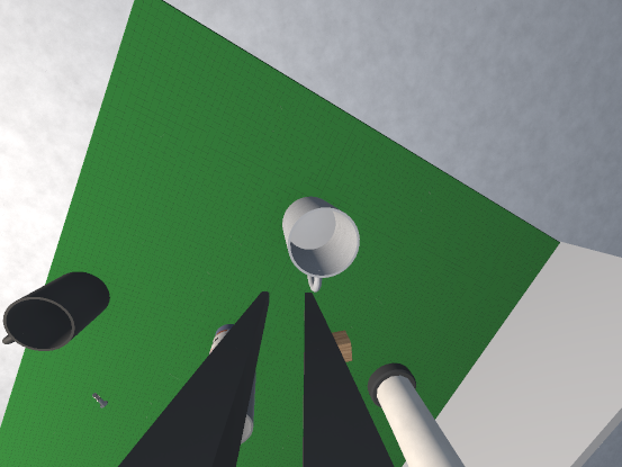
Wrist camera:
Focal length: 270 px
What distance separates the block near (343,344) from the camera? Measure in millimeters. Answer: 429 mm
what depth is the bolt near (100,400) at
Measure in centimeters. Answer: 41.7 cm
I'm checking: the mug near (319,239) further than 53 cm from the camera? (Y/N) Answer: N
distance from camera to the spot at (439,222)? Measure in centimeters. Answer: 44.2 cm
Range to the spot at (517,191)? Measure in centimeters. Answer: 133.4 cm
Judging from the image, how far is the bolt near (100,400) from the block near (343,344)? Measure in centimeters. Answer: 40.2 cm
